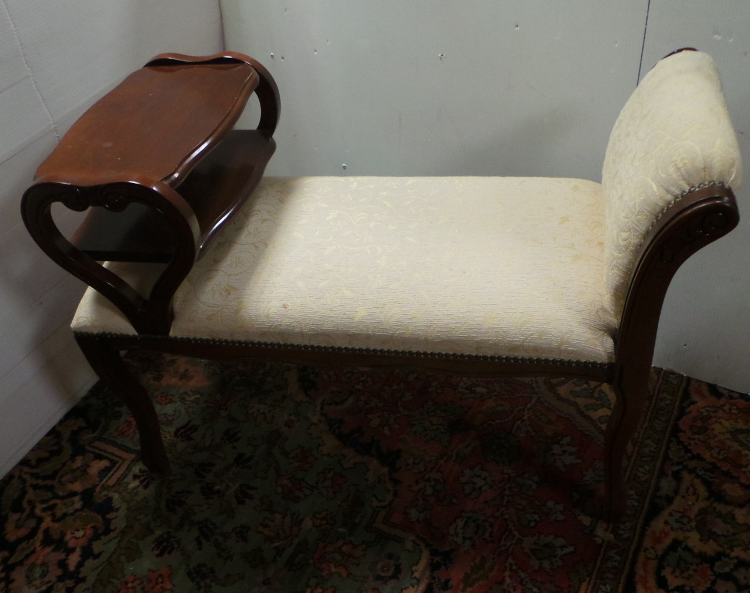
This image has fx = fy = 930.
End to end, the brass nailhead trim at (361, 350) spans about 0.79 m.
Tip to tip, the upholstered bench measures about 1.00 m.
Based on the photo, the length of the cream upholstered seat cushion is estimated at 0.79 m.
